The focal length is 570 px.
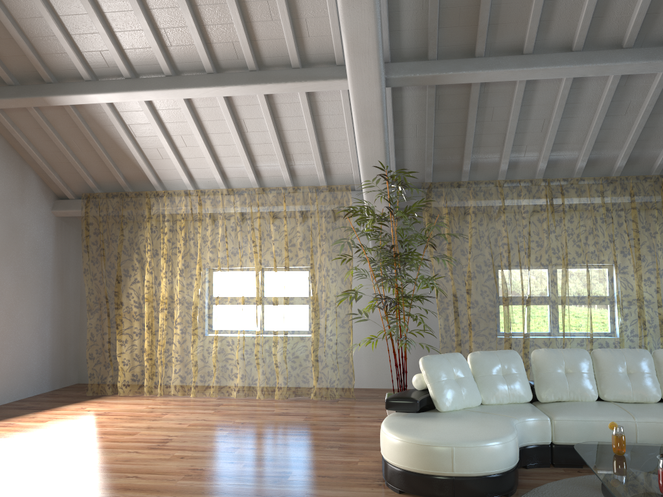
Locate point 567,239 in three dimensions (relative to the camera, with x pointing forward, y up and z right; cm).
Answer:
(1178, 18, 484)

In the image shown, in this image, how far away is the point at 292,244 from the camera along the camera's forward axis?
1473 cm

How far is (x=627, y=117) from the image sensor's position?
5.91m

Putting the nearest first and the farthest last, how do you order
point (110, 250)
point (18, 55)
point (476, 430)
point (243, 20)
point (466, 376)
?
point (476, 430), point (466, 376), point (243, 20), point (18, 55), point (110, 250)

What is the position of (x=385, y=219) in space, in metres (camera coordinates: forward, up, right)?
(5.50, 0.28, 0.52)

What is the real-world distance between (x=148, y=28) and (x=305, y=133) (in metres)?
1.95

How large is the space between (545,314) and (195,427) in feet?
27.3

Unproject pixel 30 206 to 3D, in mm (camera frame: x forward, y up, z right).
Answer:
(7186, 523, -3772)

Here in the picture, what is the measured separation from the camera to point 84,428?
5447 millimetres

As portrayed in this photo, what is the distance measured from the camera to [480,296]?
11.9 m

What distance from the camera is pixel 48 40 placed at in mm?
5463

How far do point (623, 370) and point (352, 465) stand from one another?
7.54 feet

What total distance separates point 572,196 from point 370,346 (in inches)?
251

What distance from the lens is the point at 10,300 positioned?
681cm

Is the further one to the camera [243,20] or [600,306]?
[600,306]

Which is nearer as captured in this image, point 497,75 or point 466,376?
point 466,376

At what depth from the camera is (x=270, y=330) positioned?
14.7 meters

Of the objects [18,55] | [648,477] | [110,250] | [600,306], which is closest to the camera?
[648,477]

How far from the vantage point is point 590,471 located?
4.07 metres

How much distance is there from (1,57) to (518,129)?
17.4ft

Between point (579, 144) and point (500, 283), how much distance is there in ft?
20.9

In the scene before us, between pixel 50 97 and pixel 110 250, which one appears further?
pixel 110 250

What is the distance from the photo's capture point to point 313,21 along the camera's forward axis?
16.7ft
